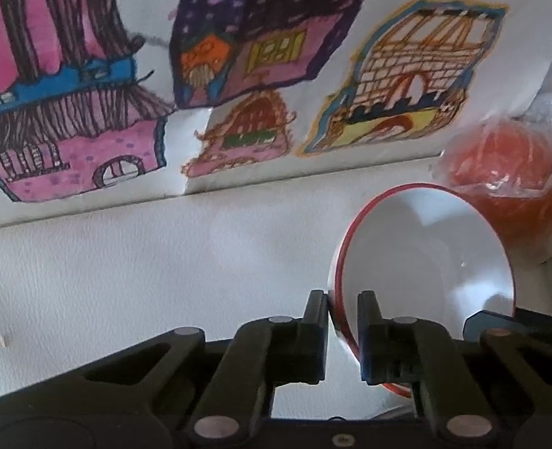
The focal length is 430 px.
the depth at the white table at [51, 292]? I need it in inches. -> Roughly 6.6 inches from the viewpoint.
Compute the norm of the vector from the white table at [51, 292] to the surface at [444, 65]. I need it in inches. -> Close to 7.8 inches.
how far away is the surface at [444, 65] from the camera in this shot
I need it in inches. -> I'd estimate 6.7 inches.
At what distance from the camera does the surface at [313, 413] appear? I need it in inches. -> Depth: 7.0 inches.
